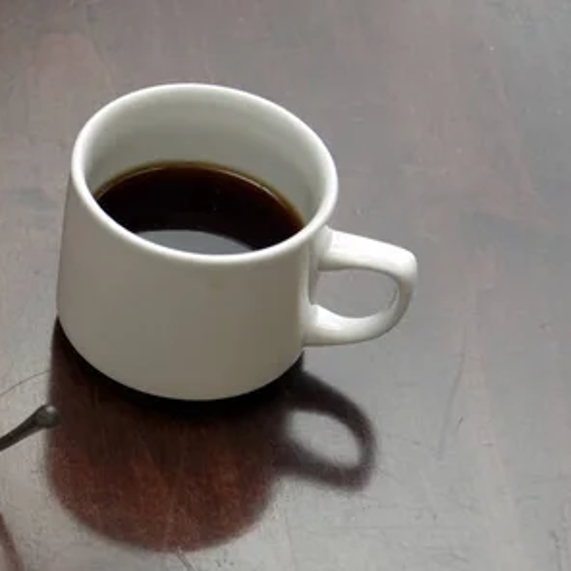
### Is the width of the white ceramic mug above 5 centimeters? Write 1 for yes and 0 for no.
1

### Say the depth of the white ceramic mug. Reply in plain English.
About 66.8 centimeters from the camera.

